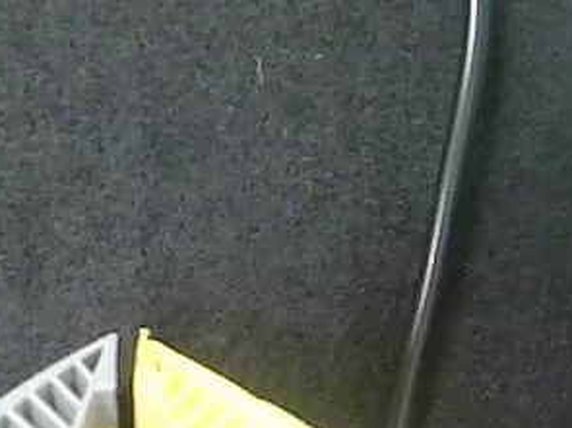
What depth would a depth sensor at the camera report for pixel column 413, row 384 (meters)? roughly 0.139m
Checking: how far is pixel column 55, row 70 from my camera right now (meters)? roughly 0.137m
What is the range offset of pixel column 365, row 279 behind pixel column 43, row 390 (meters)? roughly 0.030m
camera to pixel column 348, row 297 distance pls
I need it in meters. roughly 0.139m
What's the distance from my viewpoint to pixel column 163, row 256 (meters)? roughly 0.137m
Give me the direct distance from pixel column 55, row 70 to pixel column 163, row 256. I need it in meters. roughly 0.035m
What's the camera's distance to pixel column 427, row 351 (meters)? roughly 0.140m
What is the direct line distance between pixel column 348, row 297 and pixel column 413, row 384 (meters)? roughly 0.016m
